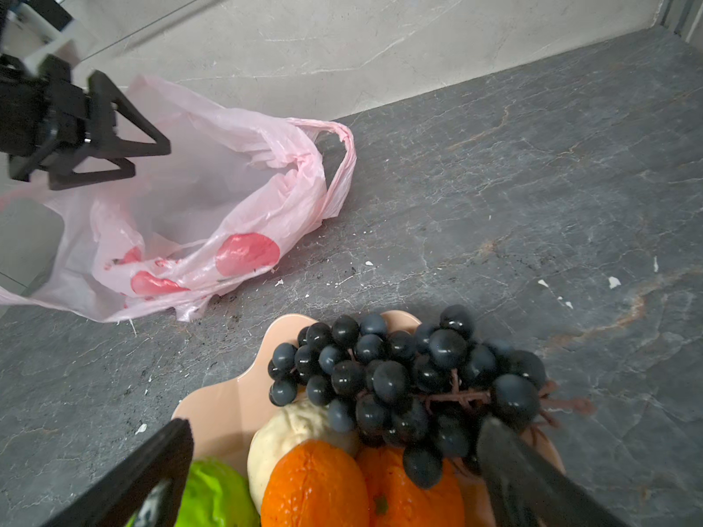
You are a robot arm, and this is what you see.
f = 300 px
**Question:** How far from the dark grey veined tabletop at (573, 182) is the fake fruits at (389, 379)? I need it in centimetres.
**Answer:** It's about 30.1 centimetres.

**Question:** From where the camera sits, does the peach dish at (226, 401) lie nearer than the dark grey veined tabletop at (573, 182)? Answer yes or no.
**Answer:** Yes.

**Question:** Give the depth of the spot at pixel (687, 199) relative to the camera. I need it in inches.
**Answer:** Around 10.7 inches.

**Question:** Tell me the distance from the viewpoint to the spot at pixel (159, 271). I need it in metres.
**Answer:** It's about 0.300 metres away.

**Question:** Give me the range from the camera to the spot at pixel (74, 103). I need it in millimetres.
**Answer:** Estimated at 212 millimetres.

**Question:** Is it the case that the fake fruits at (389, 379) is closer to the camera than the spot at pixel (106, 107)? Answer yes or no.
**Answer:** Yes.

